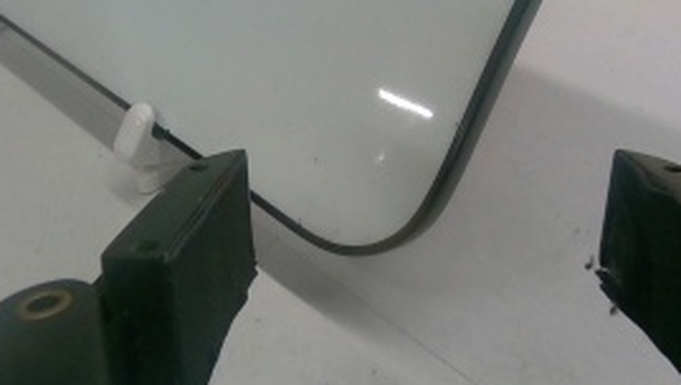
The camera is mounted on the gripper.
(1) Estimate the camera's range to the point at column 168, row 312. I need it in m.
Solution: 0.070 meters.
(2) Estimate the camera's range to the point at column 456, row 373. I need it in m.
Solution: 0.165 meters.
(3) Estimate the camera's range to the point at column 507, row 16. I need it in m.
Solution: 0.135 meters.
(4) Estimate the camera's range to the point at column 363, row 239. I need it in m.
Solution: 0.158 meters.
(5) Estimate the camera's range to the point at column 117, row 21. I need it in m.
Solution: 0.216 meters.
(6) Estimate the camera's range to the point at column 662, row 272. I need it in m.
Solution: 0.083 meters.
